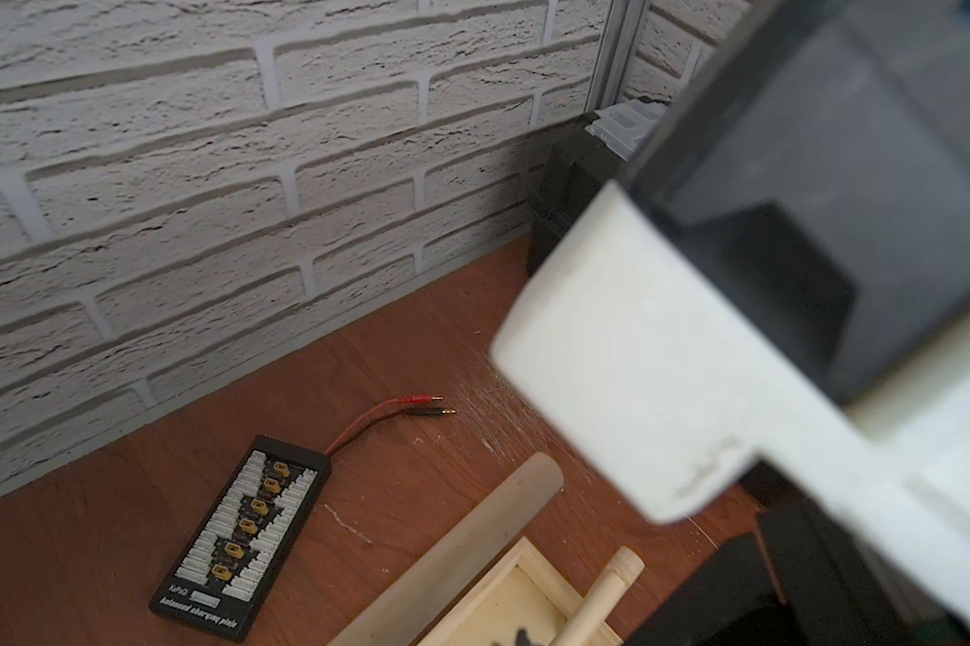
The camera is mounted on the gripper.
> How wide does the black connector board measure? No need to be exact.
about 7 centimeters
